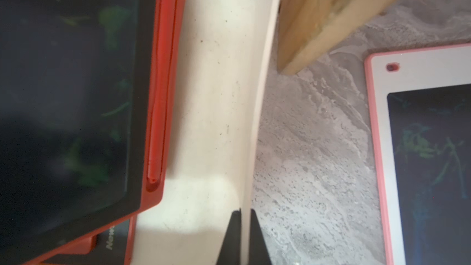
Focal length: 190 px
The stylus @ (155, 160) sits 57 mm from the gripper's fingertips.
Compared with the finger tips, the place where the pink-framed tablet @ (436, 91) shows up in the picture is higher.
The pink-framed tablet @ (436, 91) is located 170 mm from the end effector's fingertips.
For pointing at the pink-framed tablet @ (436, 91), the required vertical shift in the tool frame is up.
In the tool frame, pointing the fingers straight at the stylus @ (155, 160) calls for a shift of 49 mm to the left and 20 mm up.
